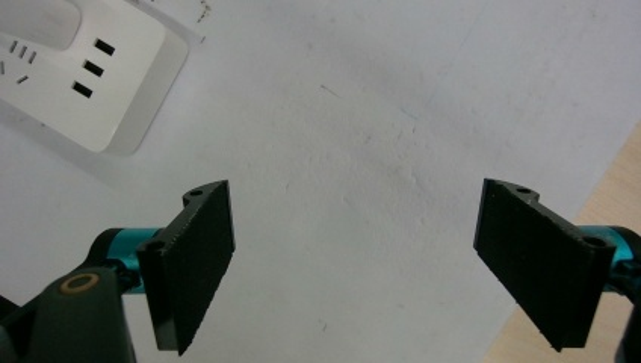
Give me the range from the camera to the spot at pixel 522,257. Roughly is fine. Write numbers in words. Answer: eight centimetres
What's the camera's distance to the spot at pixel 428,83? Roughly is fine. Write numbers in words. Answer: twenty-one centimetres
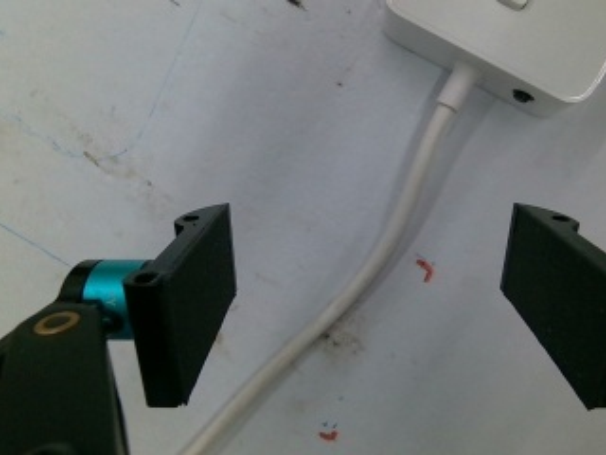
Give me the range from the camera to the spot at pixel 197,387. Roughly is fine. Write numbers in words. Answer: twenty-one centimetres
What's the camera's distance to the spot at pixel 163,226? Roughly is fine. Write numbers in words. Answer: twenty-one centimetres
